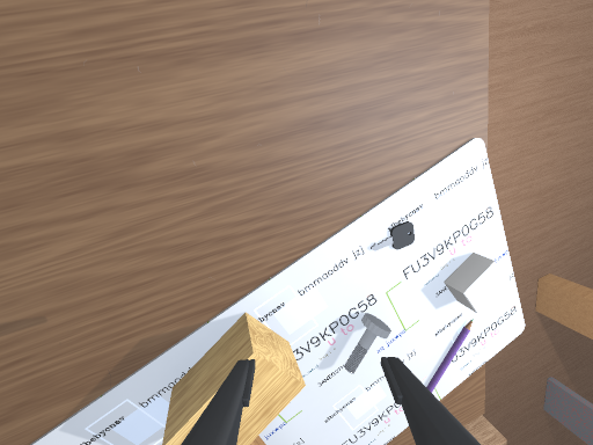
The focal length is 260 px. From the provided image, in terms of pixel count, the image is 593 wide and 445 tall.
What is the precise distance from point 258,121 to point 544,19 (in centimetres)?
165.3

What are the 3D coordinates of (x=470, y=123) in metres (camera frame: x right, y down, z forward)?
(0.169, -0.096, 0.247)

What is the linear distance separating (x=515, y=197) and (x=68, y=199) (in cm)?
176.9

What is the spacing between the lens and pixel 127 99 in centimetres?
16.3

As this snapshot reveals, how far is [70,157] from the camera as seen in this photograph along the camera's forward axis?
16.2 centimetres

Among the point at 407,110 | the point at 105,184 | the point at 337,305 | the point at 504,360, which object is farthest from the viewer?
the point at 504,360

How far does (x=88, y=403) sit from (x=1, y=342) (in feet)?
0.26

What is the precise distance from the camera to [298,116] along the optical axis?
19.7 cm

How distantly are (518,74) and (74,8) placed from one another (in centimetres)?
159.8

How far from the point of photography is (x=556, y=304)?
5.072ft

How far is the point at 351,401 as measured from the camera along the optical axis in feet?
0.97

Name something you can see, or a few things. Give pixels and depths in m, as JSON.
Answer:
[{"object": "block", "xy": [214, 367], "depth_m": 0.200}, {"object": "key", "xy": [397, 236], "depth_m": 0.250}, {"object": "bolt", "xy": [366, 340], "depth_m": 0.253}, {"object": "pen", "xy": [449, 356], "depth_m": 0.320}]

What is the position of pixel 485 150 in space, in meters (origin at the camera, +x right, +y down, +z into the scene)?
(0.191, -0.073, 0.258)

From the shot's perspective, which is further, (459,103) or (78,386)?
(459,103)

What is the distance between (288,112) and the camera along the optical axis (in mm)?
195

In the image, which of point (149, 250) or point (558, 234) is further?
point (558, 234)

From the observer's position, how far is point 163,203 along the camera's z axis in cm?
18.5

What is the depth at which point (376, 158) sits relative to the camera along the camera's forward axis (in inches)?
8.93
